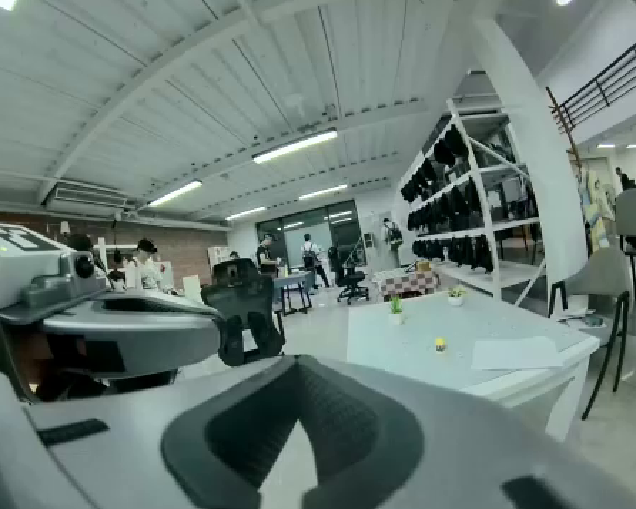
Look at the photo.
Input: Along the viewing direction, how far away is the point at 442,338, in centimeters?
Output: 55.0cm, roughly.
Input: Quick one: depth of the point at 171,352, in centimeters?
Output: Looks like 9.2cm.
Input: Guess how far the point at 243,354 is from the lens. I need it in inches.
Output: Depth: 56.4in.
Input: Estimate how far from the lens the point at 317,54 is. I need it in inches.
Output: I'd say 65.7in.
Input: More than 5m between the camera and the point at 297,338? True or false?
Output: False.
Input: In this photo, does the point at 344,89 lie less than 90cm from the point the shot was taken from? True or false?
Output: False.
